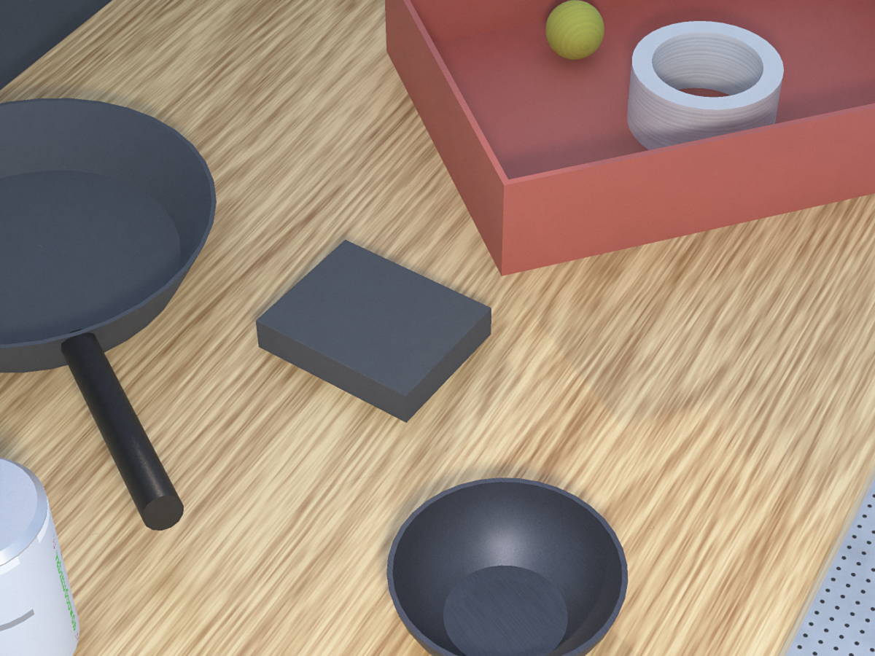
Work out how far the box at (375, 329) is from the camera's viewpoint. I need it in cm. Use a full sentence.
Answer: Relative to the camera, the box at (375, 329) sits at a depth of 101.6 centimeters.
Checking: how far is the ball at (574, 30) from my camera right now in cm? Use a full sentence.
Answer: The range from the camera to the ball at (574, 30) is 121.7 centimeters.
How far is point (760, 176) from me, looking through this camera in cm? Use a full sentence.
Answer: The camera sees point (760, 176) at a depth of 109.6 centimeters.
